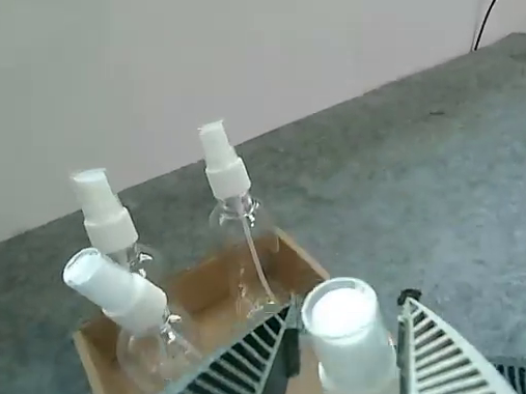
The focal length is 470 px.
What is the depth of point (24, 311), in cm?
36.4
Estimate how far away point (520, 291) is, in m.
0.341
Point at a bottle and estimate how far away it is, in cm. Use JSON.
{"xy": [109, 224], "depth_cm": 23.5}
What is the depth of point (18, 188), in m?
0.414
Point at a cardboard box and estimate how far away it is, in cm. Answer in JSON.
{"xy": [199, 287], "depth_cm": 33.8}
